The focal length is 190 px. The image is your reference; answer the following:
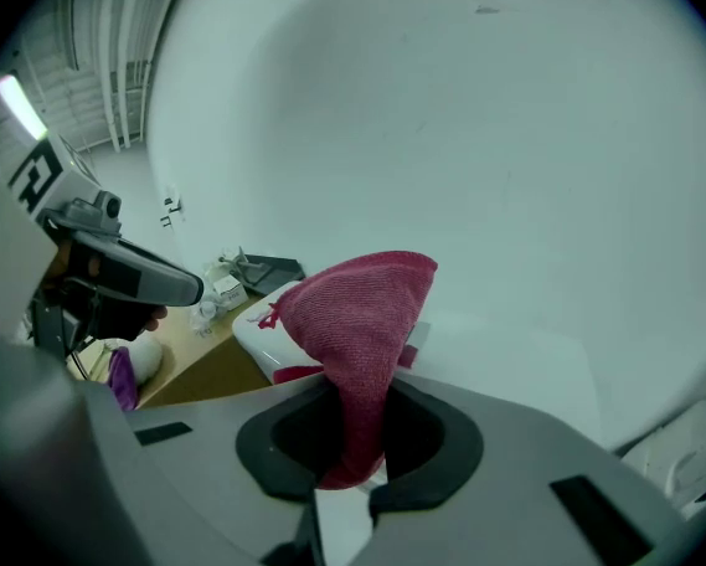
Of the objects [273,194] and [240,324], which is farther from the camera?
[273,194]

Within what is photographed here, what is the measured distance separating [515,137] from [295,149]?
0.35 meters

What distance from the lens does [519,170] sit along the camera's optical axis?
0.14m

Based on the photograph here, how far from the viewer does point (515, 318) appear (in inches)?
8.47

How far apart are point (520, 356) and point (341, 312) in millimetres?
287

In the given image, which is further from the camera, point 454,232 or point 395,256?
point 454,232

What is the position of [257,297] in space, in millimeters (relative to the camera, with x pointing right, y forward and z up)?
(-245, 455, -37)

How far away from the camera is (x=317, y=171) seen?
0.30 m

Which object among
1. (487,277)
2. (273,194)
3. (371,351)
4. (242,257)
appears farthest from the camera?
(242,257)

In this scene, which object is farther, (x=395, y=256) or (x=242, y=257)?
(x=242, y=257)

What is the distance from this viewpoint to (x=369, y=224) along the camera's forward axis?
291 mm

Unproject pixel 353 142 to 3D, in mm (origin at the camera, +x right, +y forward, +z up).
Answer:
(-3, 239, 210)

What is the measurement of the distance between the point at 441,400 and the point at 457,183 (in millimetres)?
230

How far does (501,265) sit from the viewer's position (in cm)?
20.1

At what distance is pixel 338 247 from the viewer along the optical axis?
1.166 feet

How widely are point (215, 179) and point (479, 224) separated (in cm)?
80.2

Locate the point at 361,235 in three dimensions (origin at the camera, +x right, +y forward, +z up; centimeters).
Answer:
(1.4, 31.0, 8.1)

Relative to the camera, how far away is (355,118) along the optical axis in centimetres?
21.8

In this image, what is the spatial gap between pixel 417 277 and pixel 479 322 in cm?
22.3

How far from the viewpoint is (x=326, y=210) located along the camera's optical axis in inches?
12.93

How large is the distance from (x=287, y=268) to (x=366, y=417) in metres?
0.46

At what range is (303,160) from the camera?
12.04 inches

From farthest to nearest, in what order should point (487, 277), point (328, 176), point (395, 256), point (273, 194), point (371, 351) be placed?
point (273, 194) > point (328, 176) > point (487, 277) > point (395, 256) > point (371, 351)
